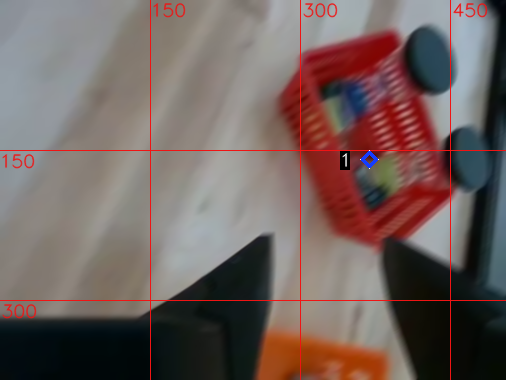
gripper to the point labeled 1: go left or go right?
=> right
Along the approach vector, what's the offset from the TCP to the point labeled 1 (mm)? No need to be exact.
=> 194
